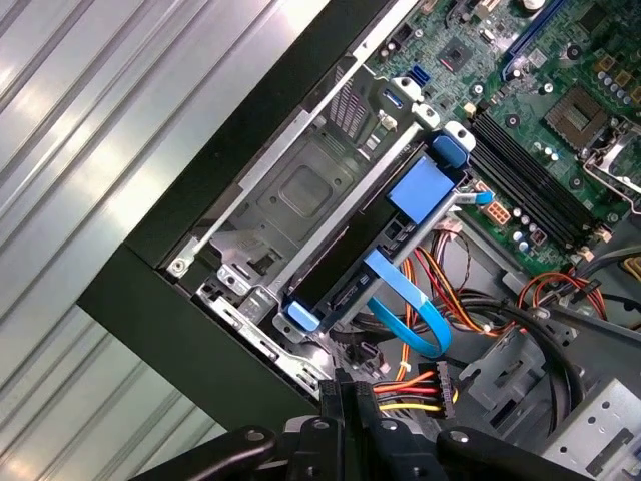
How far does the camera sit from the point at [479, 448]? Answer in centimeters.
10.0 centimeters
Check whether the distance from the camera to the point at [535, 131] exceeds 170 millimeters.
yes
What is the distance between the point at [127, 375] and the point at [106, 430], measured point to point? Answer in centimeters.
5.6 centimeters
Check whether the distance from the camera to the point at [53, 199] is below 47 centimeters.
yes
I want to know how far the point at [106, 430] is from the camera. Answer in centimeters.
35.8 centimeters
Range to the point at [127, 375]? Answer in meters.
0.356 meters
